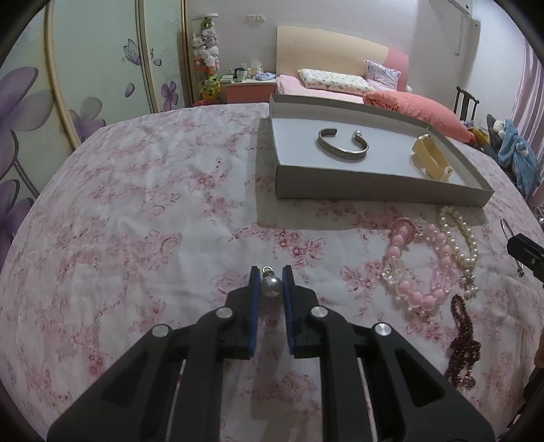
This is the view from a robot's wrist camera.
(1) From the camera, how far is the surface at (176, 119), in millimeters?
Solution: I'd say 307 millimeters.
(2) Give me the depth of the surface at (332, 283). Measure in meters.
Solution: It's 0.133 meters away.
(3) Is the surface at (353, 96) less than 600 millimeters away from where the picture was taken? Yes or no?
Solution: No.
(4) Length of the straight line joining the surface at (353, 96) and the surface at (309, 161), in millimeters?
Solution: 1659 millimeters or so.
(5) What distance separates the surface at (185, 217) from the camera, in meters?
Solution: Approximately 0.165 meters.
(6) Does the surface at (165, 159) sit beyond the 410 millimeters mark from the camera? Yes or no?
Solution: No.
